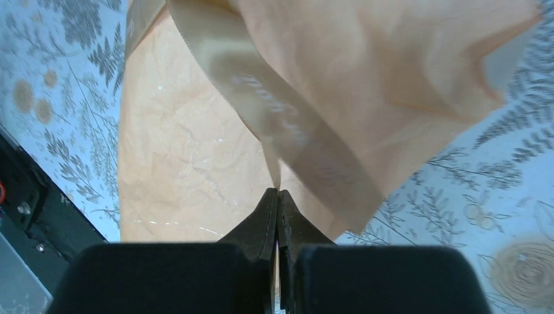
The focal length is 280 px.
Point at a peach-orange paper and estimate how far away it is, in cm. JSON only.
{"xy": [387, 81], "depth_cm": 16.8}
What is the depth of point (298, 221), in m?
0.097
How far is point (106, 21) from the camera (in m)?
0.271
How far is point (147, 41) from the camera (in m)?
0.187
